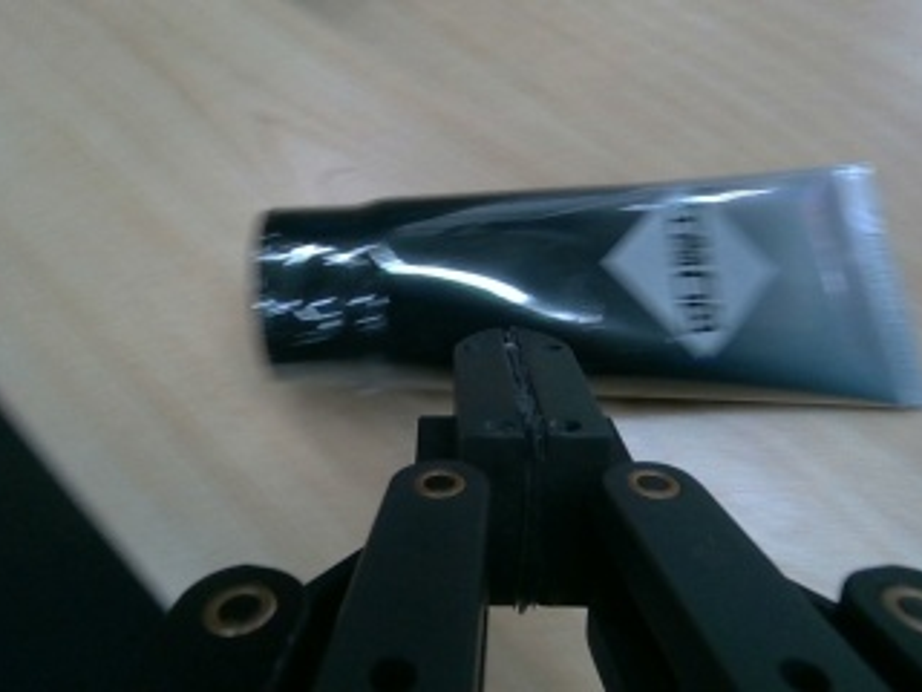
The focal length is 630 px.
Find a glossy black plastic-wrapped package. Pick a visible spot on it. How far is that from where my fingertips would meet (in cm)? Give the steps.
Where the fingertips would meet: pixel (503, 382), depth ~ 11.2 cm
Glossy black plastic-wrapped package: pixel (721, 281), depth ~ 13.3 cm
Forward = object depth - fingertip depth = 13.3 - 11.2 = 2.1 cm
Right of the fingertips ~ 4.8 cm
Down from the fingertips ~ -2.0 cm
Straight-line distance = sqrt(forward**2 + right**2 + down**2) = sqrt(2.1**2 + 4.8**2 + (-2.0)**2) = 5.6 cm
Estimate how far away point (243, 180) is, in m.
0.173
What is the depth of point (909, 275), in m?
0.153
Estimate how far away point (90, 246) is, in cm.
16.9
